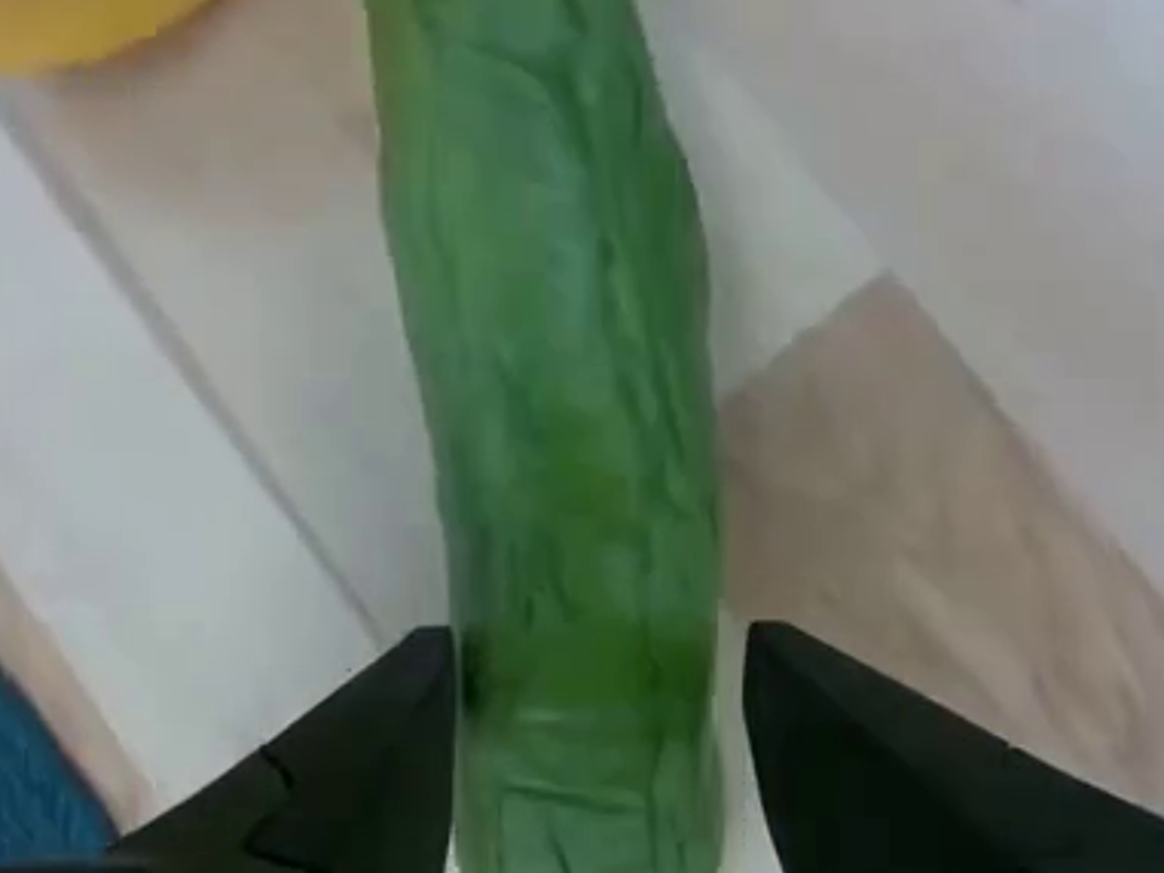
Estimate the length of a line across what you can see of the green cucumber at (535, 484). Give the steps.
Real span ≈ 3.2 cm
Opposite edges: (438, 496), (711, 465)
Span in the image = √((711 - 438)² + (496 - 465)²) = 275 px
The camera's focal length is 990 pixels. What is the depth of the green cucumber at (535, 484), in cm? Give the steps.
Distance from the camera = focal length × real span / span in the image = 990 × 3.2 / 275 = 11.5 cm
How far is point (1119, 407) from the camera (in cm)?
13.1
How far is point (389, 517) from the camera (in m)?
0.149
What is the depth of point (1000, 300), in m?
0.134
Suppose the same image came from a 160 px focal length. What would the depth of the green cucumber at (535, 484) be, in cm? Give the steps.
Distance from the camera = focal length × real span / span in the image = 160 × 3.2 / 275 = 1.9 cm
